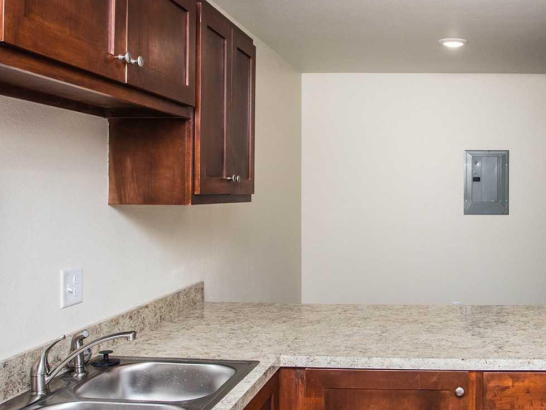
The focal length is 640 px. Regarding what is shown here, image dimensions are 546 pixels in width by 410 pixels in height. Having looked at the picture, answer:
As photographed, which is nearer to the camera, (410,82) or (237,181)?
(237,181)

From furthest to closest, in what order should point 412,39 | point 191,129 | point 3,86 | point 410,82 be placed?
point 410,82 > point 412,39 > point 191,129 > point 3,86

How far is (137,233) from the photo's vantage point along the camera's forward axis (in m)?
2.53

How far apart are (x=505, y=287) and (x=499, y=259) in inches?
8.3

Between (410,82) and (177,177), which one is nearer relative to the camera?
(177,177)

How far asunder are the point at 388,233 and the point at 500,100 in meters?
1.28

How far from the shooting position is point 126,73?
1.73 m

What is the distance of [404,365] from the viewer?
6.62 ft

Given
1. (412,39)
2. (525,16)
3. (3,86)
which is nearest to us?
(3,86)

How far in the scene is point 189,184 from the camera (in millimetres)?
2193

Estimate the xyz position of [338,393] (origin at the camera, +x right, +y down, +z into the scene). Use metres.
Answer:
(0.22, 0.61, 2.09)

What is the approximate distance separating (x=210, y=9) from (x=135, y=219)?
804 millimetres

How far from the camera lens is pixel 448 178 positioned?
14.9 ft

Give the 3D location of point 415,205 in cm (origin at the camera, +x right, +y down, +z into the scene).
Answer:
(106, 0, 462)

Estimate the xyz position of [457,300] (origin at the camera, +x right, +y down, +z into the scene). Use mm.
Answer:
(1364, 707, 4565)

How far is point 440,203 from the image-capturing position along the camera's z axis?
4572 mm

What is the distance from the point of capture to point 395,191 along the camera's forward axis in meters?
4.66

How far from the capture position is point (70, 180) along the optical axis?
7.08 ft

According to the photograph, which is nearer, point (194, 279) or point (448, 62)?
point (194, 279)

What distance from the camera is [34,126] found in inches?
78.5

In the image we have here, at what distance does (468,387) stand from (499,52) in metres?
2.45

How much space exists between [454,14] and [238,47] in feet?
3.63

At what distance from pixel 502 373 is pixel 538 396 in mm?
135
